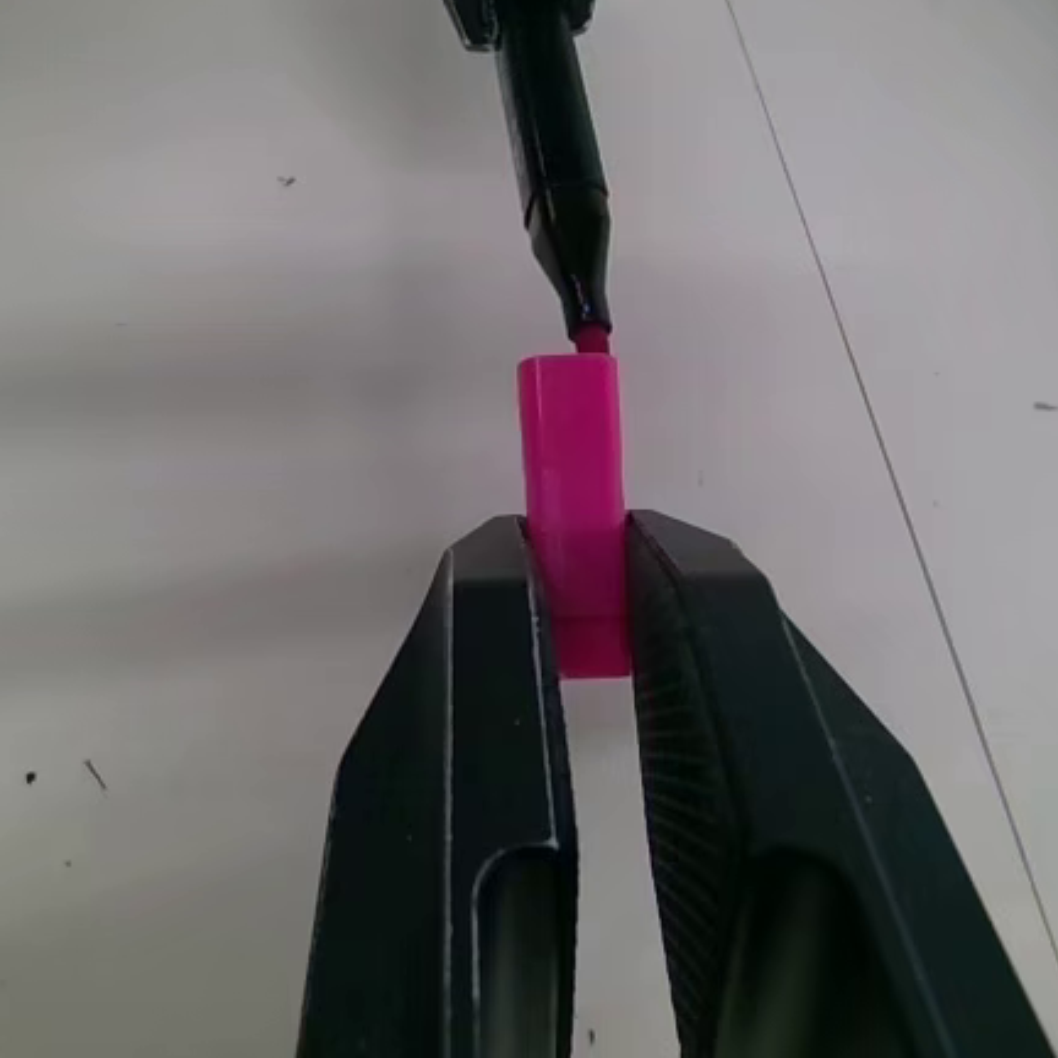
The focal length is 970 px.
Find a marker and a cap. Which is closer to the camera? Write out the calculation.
Marker: at (544, 131), depth: about 13.6 cm
Cap: at (571, 471), depth: about 9.8 cm
Comparison: 9.8 < 13.6
Closer: cap
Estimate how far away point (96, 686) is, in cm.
16.7
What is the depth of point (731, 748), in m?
0.063
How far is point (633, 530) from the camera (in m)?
0.096
